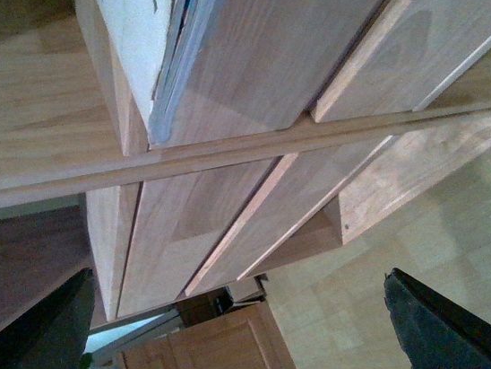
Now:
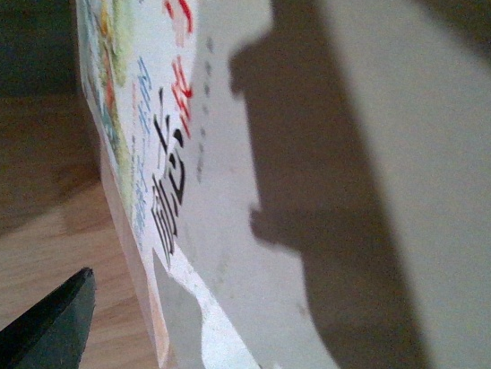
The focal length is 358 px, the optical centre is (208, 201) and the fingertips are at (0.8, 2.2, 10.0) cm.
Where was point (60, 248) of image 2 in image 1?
[37, 62]
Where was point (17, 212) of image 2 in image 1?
out of view
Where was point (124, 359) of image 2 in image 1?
[92, 147]
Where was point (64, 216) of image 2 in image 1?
[41, 38]
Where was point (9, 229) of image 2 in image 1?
out of view
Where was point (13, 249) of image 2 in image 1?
out of view
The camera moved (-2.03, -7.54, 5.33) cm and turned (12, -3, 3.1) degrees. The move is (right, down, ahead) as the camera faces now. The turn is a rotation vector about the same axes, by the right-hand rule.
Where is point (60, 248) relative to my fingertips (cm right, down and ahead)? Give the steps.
Same point in image 1: (37, 62)
Lens distortion: small
Without the rotation = (37, 62) rotated by (-12, 3, -3.1) degrees = (63, 153)
Disparity in y = 153 - 248 = -95 px
Pixels from centre = 153 - 201 = -48 px
Depth = (focal length · move down - pixels from centre · move ahead) / disparity = (358 · (-7.54) - (-48) · 5.33) / (-95) = (-2699.32 - (-255.84)) / (-95) = -2443.48 / (-95) = 25.7 cm
Right of the camera = (x - centre x) · depth / focal length = (60 - 208) · 25.7 / 358 = -10.6 cm
Down from the camera = (y - centre y) · depth / focal length = (248 - 201) · 25.7 / 358 = 3.4 cm
Offset = (right, down, depth) - fingertips = (-10.6, 3.4, 25.7) - (0.8, 2.2, 10.0) = (-11.4, 1.2, 15.7) cm
Between the fingers? no
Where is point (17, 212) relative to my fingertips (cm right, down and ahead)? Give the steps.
Same point in image 1: out of view, so can't triangulate
Estimated depth ≈ 26.8 cm
Right of the camera ≈ -14.5 cm
Down from the camera ≈ 0.8 cm
Offset = (right, down, depth) - fingertips = (-14.5, 0.8, 26.8) - (0.8, 2.2, 10.0) = (-15.3, -1.4, 16.8) cm
Between the fingers? no
